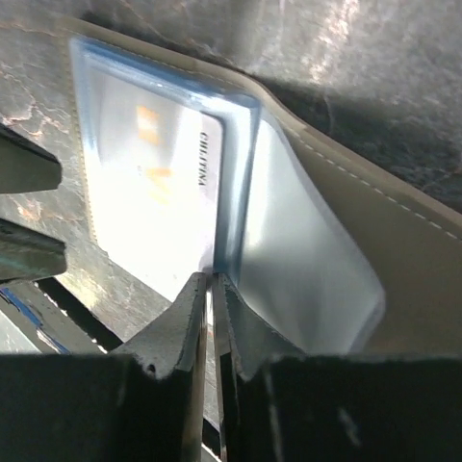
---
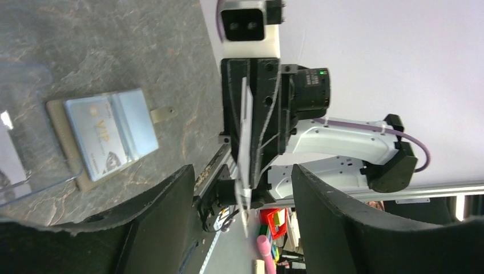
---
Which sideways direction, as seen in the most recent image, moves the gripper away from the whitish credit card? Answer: Right.
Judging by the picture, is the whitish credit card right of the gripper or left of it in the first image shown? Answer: Left.
